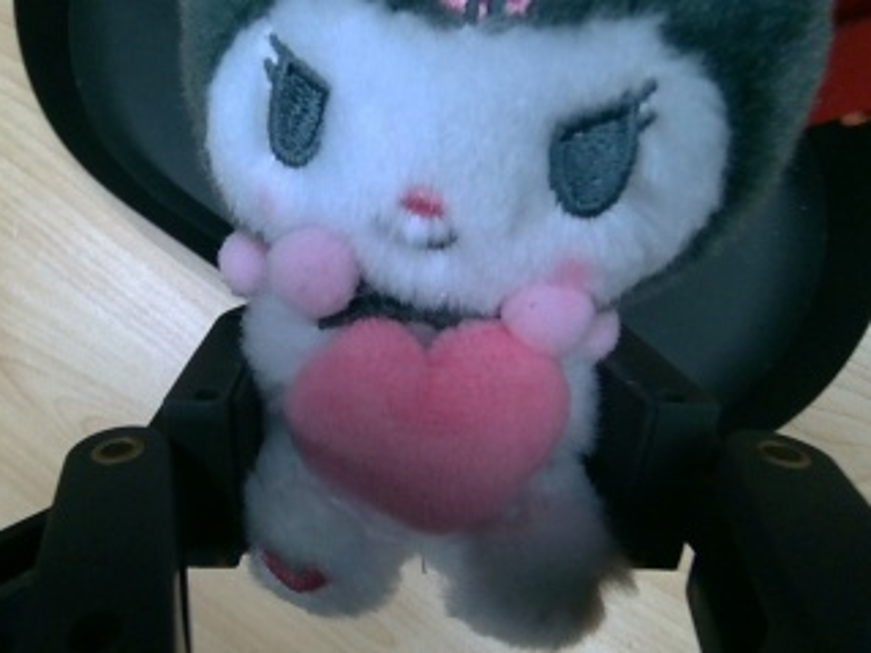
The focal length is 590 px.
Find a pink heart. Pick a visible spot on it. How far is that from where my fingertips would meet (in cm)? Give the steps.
Where the fingertips would meet: pixel (410, 360), depth ≈ 11.2 cm
Pink heart: pixel (425, 425), depth ≈ 5.9 cm
Forward = object depth − fingertip depth = 5.9 − 11.2 = -5.3 cm
Right of the fingertips ≈ -0.3 cm
Down from the fingertips ≈ 0.3 cm
Distance = √(forward² + right² + down²) = √((-5.3)² + (-0.3)² + 0.3²) = 5.3 cm
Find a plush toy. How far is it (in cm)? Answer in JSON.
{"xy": [477, 156], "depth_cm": 5.5}
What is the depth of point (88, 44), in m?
0.224
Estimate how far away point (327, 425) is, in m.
0.063
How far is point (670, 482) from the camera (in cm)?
7.3
